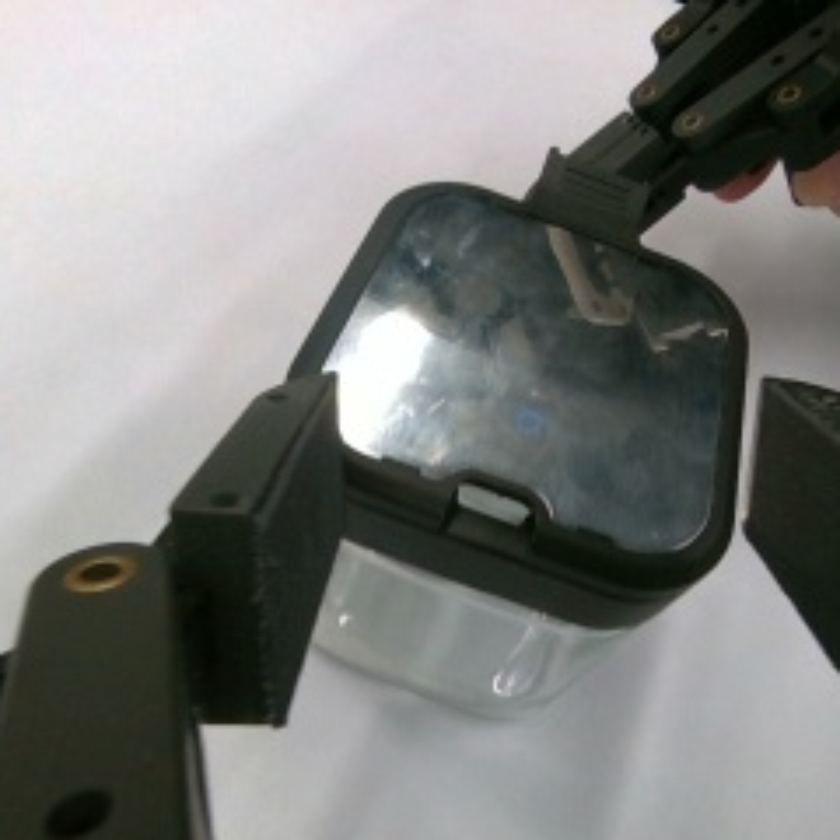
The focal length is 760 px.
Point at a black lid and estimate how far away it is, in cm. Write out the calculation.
Position in the image: (530, 348)
Edge pixels: (315, 327), (734, 485)
Span in the image = √((734 − 315)² + (485 − 327)²) = 448 px
Physical span ≈ 7.0 cm
Distance = focal length × physical span / span in the image = 760 × 7.0 / 448 = 11.9 cm
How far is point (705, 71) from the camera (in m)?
0.197
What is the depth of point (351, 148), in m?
0.288
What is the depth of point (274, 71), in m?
0.307
